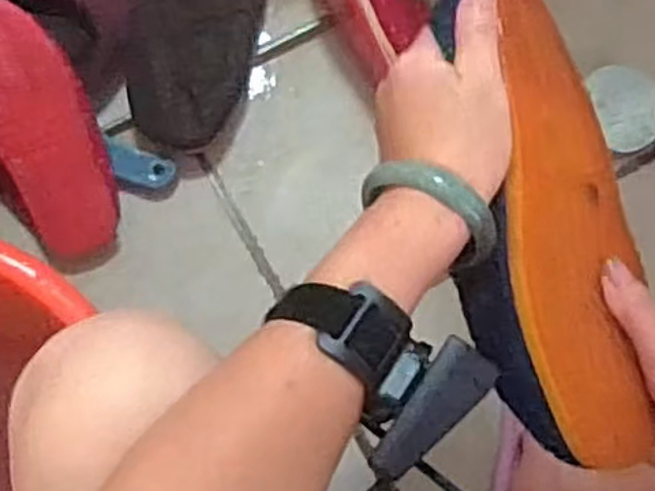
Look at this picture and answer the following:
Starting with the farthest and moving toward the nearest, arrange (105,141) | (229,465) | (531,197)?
(105,141)
(531,197)
(229,465)

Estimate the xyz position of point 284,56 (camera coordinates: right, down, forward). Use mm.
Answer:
(-44, -197, 916)

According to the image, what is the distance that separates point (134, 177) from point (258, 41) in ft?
0.624

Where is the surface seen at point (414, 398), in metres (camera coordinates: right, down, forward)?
(0.039, 0.069, 0.380)

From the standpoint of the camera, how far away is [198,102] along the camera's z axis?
854 mm

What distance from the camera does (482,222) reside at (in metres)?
0.396

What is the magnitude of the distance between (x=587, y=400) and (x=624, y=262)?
0.262ft

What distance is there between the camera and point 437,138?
411 mm

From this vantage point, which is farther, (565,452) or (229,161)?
(229,161)

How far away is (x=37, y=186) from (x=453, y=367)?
0.545 m

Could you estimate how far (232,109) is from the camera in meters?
0.885

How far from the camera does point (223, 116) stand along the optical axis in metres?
0.870

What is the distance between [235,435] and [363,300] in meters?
0.078

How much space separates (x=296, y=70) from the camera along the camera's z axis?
922 mm

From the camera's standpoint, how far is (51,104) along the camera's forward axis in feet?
2.617

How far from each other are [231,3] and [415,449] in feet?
1.952

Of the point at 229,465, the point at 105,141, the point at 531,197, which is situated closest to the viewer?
the point at 229,465

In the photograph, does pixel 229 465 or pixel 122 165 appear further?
pixel 122 165

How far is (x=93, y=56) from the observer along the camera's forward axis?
82.7 cm

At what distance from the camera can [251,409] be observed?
0.340 m

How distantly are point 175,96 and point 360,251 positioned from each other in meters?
0.516

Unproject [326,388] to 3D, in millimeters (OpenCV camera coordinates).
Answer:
(0, 59, 354)

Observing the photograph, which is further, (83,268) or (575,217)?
(83,268)
